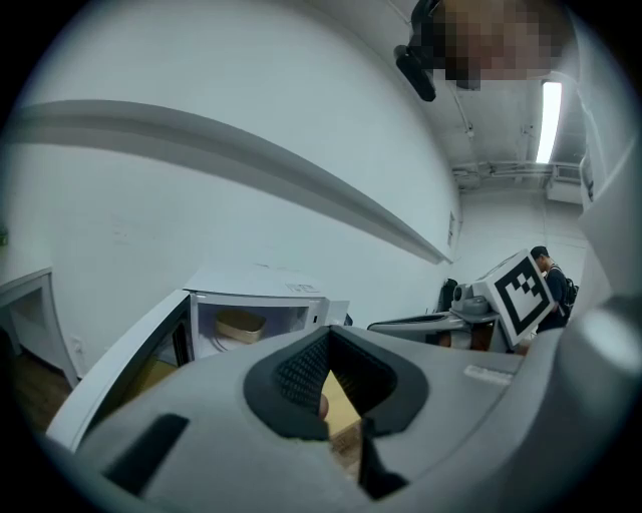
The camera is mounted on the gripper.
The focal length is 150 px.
How much farther into the scene does the tan container at (240, 326) lie than pixel (195, 317)?
=> approximately 15.9 cm
Between pixel (222, 277) and pixel (447, 170), which is further from where the shot was taken?
=> pixel (447, 170)
Estimate the distance between the camera and pixel (305, 392).
=> approximately 6.9 cm
At what distance from the camera does pixel (414, 306) appear?
=> approximately 182.1 cm
At what distance from the camera does pixel (228, 311) appear?
=> approximately 47.1 cm
Say the depth of pixel (457, 188).
=> approximately 231.5 cm
